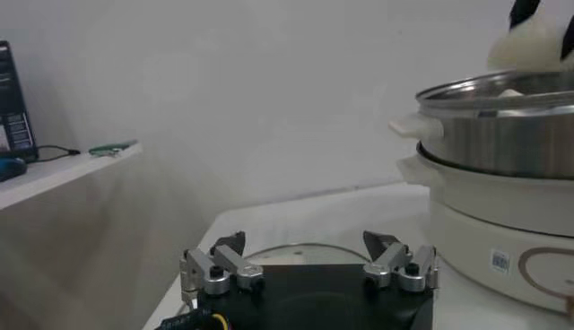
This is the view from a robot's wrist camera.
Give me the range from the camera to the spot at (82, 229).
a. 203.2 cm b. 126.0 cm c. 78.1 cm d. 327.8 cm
c
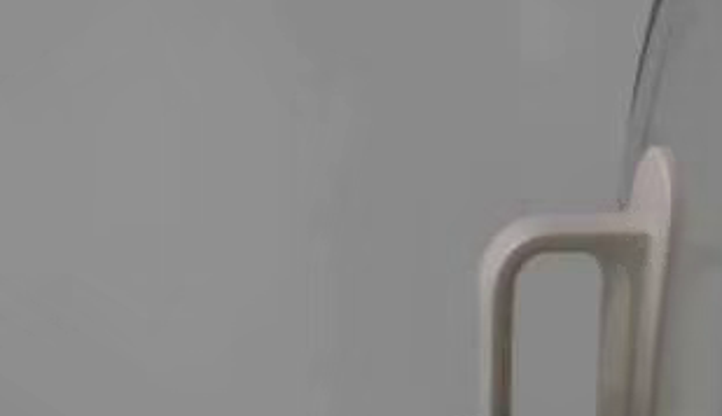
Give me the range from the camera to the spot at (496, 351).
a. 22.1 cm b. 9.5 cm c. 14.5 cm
a
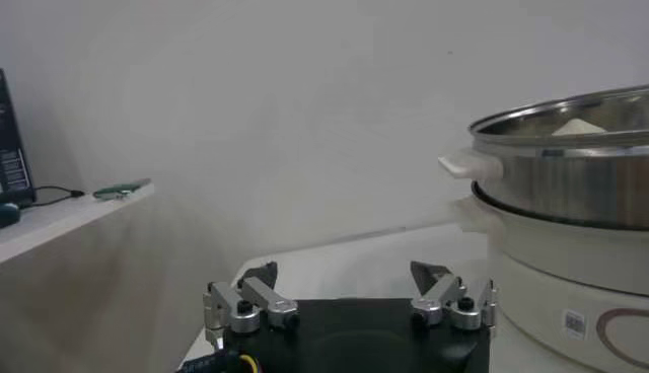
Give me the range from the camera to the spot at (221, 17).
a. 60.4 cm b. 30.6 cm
a
